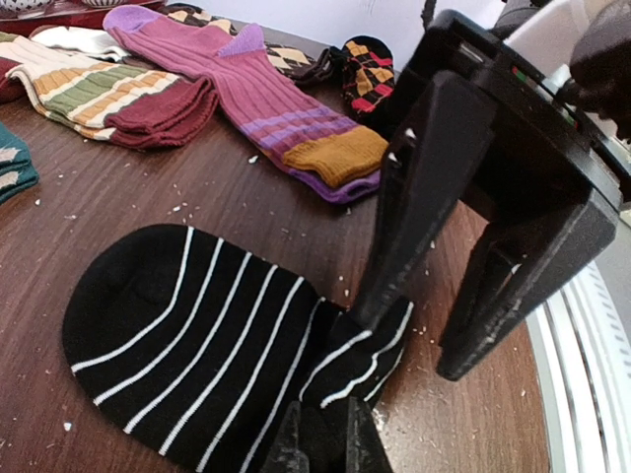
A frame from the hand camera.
Figure out whether the sock at x=193, y=339 lies left or right of the hand.
[A] left [B] right
[A]
For this image, determine the depth of the sock at x=193, y=339.
[A] 9 inches [B] 4 inches
[B]
